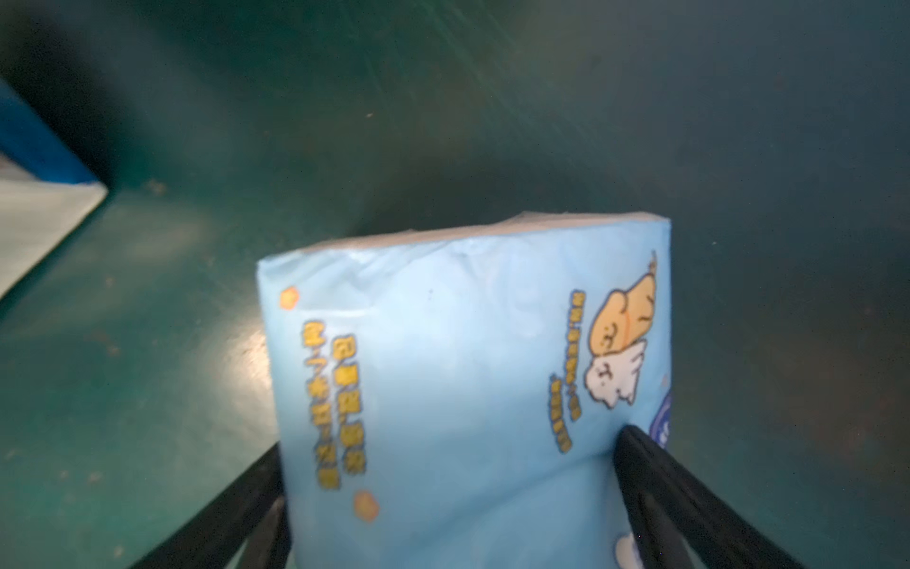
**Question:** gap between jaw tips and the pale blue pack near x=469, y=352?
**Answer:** Approx. 1.8 inches

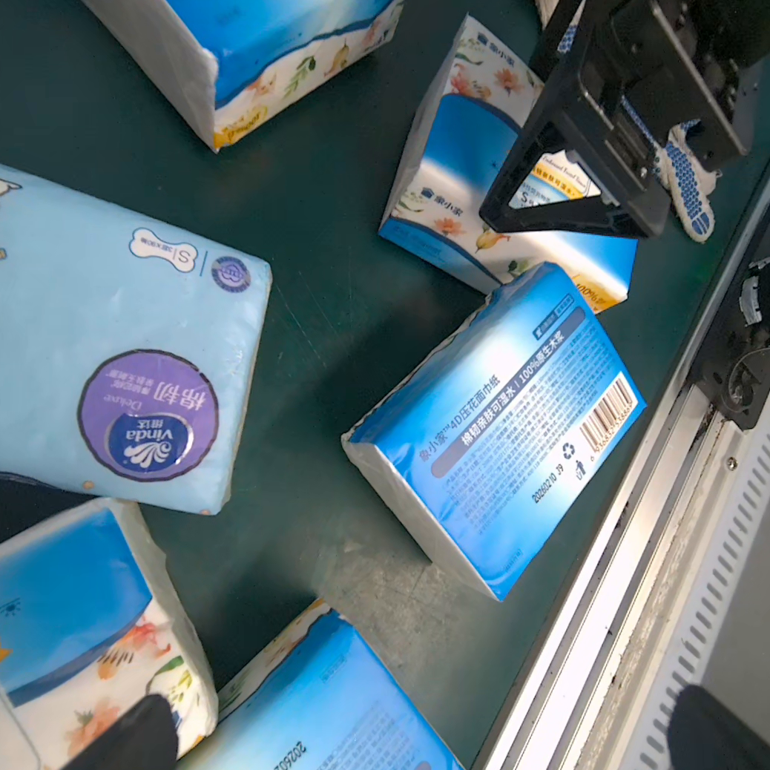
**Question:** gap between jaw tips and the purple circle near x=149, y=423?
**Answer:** Approx. 5.4 inches

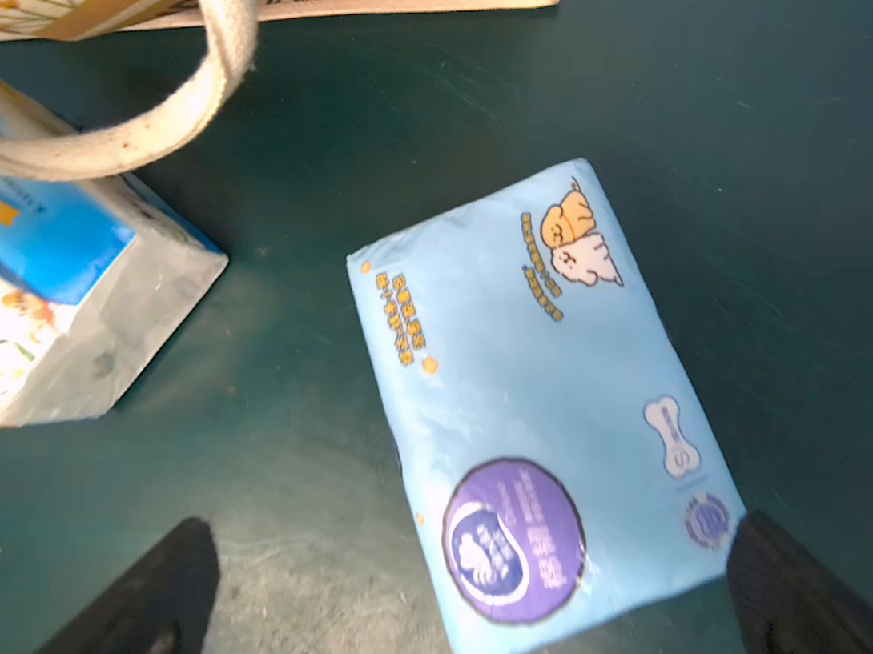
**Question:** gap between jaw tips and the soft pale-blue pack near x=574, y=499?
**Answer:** Approx. 3.5 inches

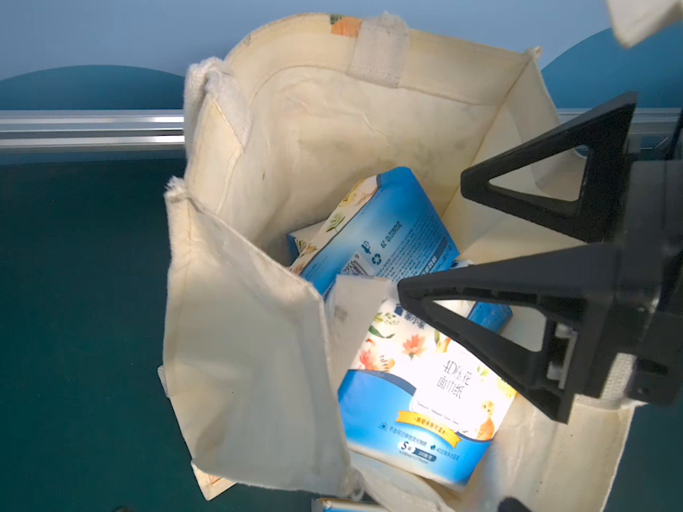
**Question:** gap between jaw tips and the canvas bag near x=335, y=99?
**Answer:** Approx. 9.5 inches

